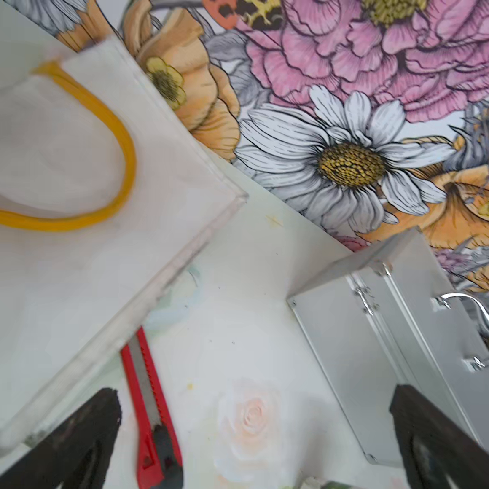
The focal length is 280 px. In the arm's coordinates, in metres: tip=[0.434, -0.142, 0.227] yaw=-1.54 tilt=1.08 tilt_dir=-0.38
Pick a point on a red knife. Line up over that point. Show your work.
Red knife: pixel (151, 416)
Where the gripper would land: (114, 404)
Error right in the picture ≈ 0.034 m
Error up in the picture ≈ -0.010 m
Picture right, in the arm's axes = (cos(yaw), sin(yaw)) = (cos(-1.54), sin(-1.54)) = (0.031, -1.000)
Picture up, in the arm's axes = (-sin(yaw), cos(yaw)) = (1.000, 0.031)
Move = error right × picture right + error up × picture up = 0.034 × (0.031, -1.000) + (-0.010) × (1.000, 0.031) = (-0.009, -0.034) m
Target = tip + move = (0.434, -0.142) + (-0.009, -0.034) = (0.425, -0.176) m
Length of the move = √((-0.009)² + (-0.034)²) = 0.035 m
Lined up already (within 0.02 m)? 0.035 ≥ 0.02, so no
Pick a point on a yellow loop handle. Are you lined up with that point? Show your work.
Yellow loop handle: pixel (73, 219)
Where the gripper would land: (114, 404)
Error right in the picture ≈ -0.070 m
Error up in the picture ≈ 0.142 m
Picture right, in the arm's axes = (cos(yaw), sin(yaw)) = (cos(-1.54), sin(-1.54)) = (0.031, -1.000)
Picture up, in the arm's axes = (-sin(yaw), cos(yaw)) = (1.000, 0.031)
Move = error right × picture right + error up × picture up = -0.070 × (0.031, -1.000) + 0.142 × (1.000, 0.031) = (0.140, 0.074) m
Target = tip + move = (0.434, -0.142) + (0.140, 0.074) = (0.574, -0.068) m
Length of the move = √(0.140² + 0.074²) = 0.158 m
Lined up (within 0.02 m)? 0.158 ≥ 0.02, so no
